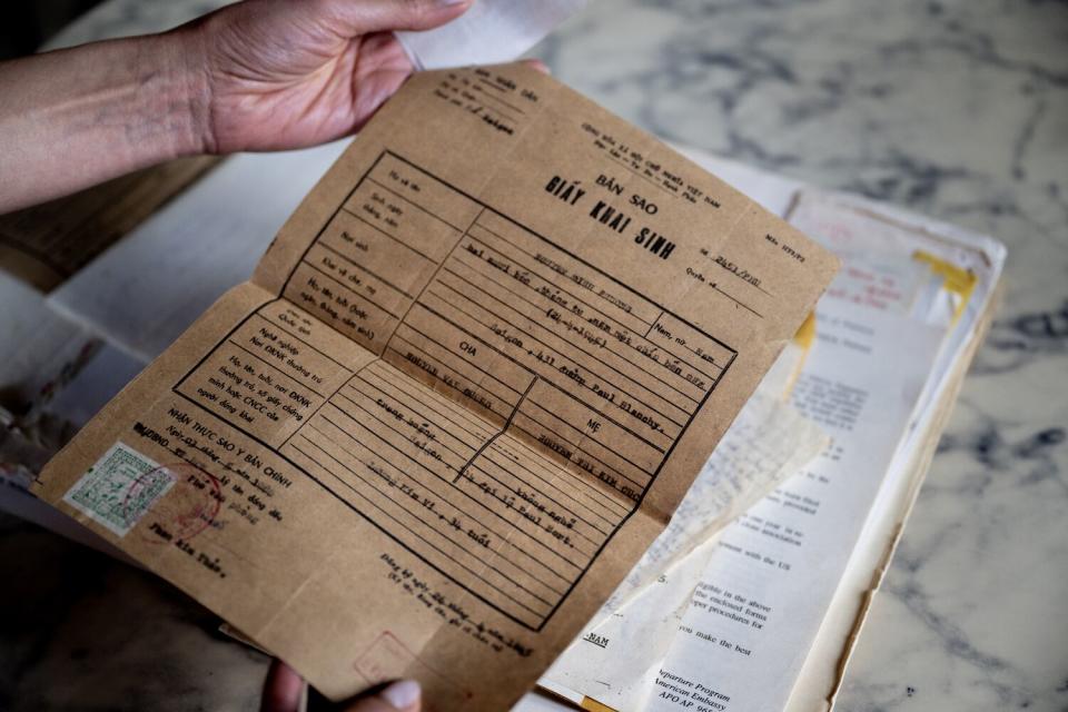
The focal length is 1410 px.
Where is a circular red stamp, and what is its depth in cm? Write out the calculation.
Location: (175, 501)
Opposite edges: (122, 503), (221, 498)
Size in the image = √((221 − 122)² + (503 − 498)²) = 99 px
True size ≈ 3.4 cm
Distance = focal length × true size ÷ size in the image = 1410 × 3.4 ÷ 99 = 48.4 cm
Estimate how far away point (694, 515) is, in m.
0.56
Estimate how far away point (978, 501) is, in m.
0.58
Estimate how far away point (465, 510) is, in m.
0.49
